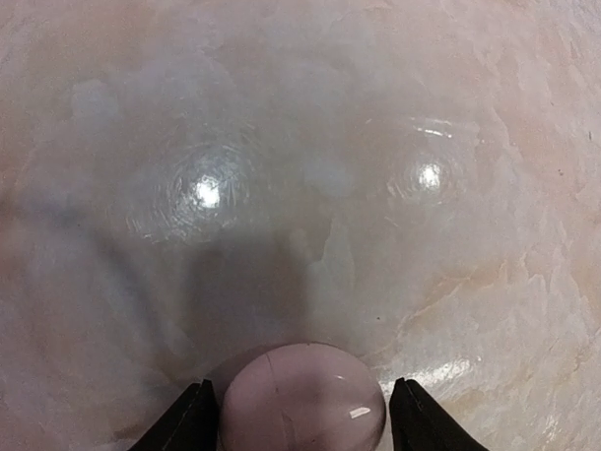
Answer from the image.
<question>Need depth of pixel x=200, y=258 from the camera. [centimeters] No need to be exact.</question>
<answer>10</answer>
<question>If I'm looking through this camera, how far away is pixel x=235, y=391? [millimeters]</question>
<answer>87</answer>
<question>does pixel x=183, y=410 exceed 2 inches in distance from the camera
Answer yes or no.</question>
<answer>yes</answer>
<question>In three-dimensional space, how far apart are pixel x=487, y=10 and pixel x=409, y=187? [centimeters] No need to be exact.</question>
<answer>11</answer>
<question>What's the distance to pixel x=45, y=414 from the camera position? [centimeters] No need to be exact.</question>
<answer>8</answer>
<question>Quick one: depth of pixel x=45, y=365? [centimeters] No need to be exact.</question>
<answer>9</answer>
